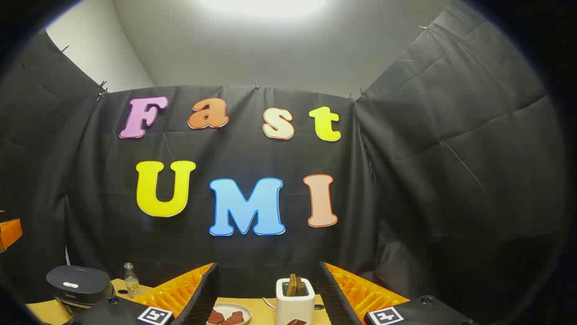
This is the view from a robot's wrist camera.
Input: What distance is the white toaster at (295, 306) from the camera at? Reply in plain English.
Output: The white toaster at (295, 306) appears at a camera distance of 436 mm.
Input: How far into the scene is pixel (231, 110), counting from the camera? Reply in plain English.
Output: Pixel (231, 110) sits 1103 mm from the camera.
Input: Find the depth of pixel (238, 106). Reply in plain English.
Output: Pixel (238, 106) appears at a camera distance of 1124 mm.
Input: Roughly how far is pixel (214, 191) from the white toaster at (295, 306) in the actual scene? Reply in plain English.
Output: From pixel (214, 191) to the white toaster at (295, 306) it is 682 mm.
